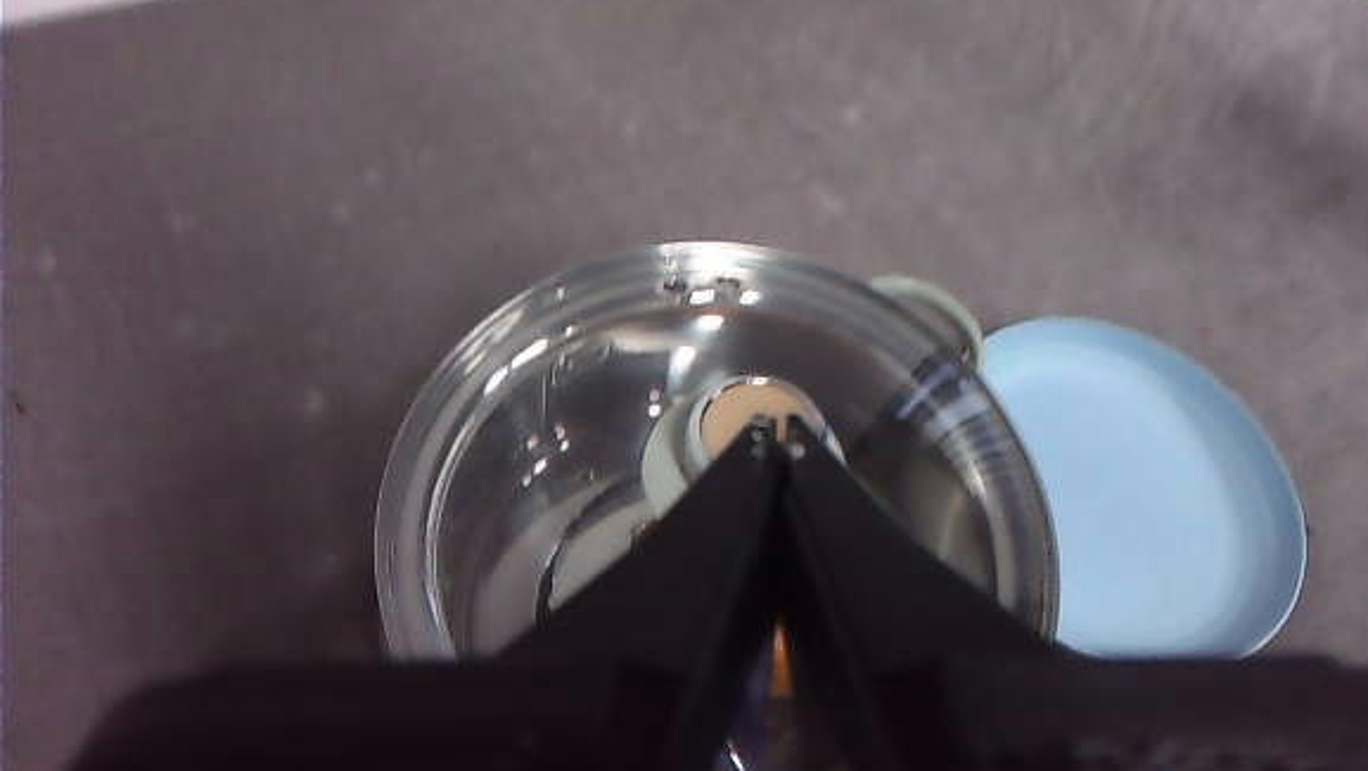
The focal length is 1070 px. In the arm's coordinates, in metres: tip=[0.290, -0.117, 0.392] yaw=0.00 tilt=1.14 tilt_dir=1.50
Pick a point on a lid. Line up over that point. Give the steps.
Lid: at (591, 447)
Going straight down, the gripper lands: below the picture
Error right in the picture ≈ -0.039 m
Error up in the picture ≈ 0.183 m
Picture right, in the arm's axes = (cos(yaw), sin(yaw)) = (cos(0.00), sin(0.00)) = (1.000, 0.000)
Picture up, in the arm's axes = (-sin(yaw), cos(yaw)) = (0.000, 1.000)
Move = error right × picture right + error up × picture up = -0.039 × (1.000, 0.000) + 0.183 × (0.000, 1.000) = (-0.039, 0.183) m
New position = tip + move = (0.290, -0.117) + (-0.039, 0.183) = (0.251, 0.066) m
Length of the move = √((-0.039)² + 0.183²) = 0.187 m
Lined up before the move (within 0.02 m)? 0.187 ≥ 0.02, so no
